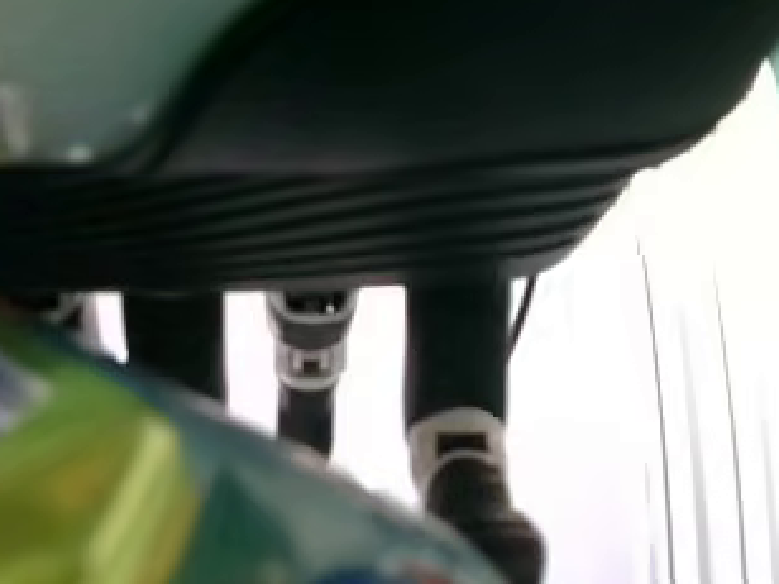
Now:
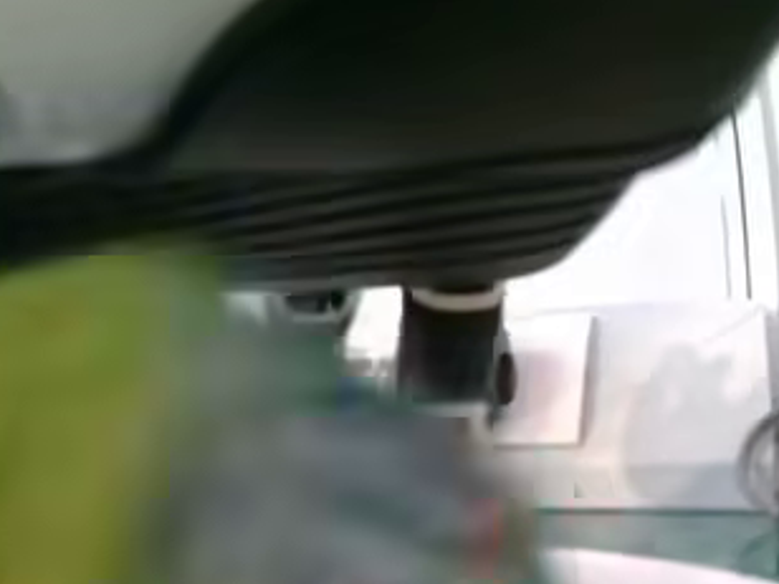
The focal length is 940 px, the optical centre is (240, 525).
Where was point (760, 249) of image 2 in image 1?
out of view
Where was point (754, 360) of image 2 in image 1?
out of view
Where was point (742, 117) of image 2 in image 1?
[680, 563]
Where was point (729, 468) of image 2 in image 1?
out of view
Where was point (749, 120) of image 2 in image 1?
[687, 565]
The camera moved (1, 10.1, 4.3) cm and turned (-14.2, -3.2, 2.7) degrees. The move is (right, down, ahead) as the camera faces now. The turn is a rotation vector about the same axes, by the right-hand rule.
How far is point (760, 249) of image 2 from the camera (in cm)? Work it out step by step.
Match in image 1: out of view, so can't triangulate
Depth by eye ≈ 42.8 cm
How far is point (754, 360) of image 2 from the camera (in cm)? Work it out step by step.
Match in image 1: out of view, so can't triangulate
Depth by eye ≈ 39.1 cm
